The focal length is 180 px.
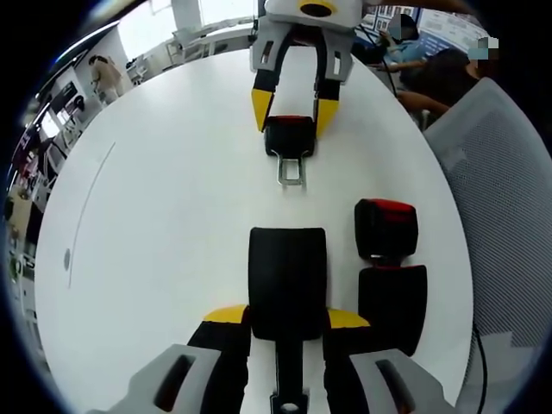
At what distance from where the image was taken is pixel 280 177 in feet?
0.550

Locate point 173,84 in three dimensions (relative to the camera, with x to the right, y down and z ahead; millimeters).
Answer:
(-276, -342, 303)

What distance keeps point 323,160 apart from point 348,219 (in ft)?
0.222

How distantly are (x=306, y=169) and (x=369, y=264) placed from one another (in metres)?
0.107

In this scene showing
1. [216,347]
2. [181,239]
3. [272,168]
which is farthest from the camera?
[272,168]

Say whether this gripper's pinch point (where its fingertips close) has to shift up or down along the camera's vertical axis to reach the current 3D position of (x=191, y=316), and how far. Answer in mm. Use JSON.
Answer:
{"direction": "down", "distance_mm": 24}

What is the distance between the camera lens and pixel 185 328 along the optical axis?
0.120m

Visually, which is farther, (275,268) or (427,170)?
(427,170)

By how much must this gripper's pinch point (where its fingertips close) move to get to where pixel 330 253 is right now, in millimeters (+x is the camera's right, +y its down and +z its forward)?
(35, -32, 28)

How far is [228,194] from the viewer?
16.6 cm

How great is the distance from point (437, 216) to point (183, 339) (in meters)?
0.287

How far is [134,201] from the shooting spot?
0.169 meters

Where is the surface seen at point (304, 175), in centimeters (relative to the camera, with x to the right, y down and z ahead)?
(2.0, -4.3, 17.2)

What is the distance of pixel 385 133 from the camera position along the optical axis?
20.0 centimetres

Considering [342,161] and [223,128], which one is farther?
[223,128]

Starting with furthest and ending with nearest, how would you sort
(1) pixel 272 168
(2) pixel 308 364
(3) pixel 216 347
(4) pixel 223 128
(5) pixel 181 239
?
(4) pixel 223 128 → (1) pixel 272 168 → (5) pixel 181 239 → (2) pixel 308 364 → (3) pixel 216 347

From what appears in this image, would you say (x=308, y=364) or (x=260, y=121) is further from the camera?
(x=260, y=121)

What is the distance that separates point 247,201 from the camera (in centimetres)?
16.3

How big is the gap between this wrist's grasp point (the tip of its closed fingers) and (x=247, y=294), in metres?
0.036

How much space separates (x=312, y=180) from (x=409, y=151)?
152 millimetres

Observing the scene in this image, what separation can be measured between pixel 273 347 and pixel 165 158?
0.796ft

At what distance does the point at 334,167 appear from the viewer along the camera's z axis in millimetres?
175

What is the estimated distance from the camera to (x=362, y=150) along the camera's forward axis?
0.185 meters

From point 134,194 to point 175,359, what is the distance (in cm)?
21.3

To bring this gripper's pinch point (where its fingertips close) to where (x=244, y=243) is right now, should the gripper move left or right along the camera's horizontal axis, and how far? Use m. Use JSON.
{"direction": "left", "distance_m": 0.035}

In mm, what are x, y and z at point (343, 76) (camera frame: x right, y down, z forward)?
(62, -148, 136)

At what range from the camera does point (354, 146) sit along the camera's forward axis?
0.188 metres
